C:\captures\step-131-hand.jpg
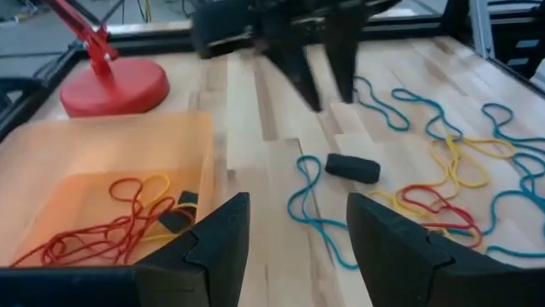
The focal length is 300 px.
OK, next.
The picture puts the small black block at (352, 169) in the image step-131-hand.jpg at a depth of 30.2 cm.
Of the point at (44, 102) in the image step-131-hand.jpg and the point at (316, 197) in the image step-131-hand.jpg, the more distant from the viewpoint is the point at (44, 102) in the image step-131-hand.jpg.
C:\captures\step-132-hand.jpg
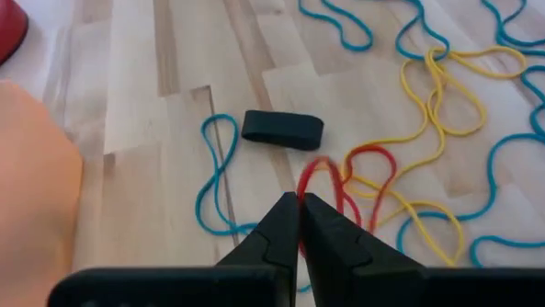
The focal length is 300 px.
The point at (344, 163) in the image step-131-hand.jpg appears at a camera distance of 30.7 cm.
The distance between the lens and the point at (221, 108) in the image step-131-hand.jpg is 41.7 cm.
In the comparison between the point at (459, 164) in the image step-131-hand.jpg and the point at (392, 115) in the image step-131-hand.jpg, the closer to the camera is the point at (459, 164) in the image step-131-hand.jpg.
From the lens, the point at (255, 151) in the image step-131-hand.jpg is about 35.0 cm away.
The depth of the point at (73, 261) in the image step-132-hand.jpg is 18.2 cm.
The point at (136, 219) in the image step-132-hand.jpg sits 19.3 cm from the camera.
